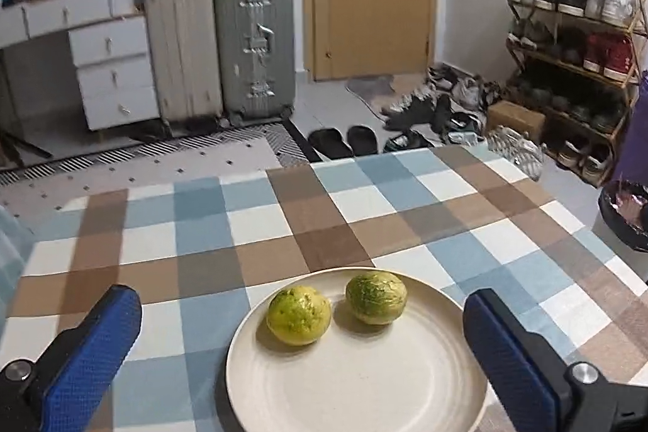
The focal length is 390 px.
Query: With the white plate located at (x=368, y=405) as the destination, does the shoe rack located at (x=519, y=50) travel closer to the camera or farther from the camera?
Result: closer
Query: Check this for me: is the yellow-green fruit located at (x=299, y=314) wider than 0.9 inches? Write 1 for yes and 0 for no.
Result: 1
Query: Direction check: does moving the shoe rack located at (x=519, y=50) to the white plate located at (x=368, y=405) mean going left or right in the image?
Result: left
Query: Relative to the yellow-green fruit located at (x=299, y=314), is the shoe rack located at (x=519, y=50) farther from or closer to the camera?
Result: farther
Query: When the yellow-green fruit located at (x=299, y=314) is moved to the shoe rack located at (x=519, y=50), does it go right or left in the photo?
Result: right
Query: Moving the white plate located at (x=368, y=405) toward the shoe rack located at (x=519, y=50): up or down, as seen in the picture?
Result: up
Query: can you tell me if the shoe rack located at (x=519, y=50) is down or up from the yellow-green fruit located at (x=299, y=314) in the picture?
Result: up
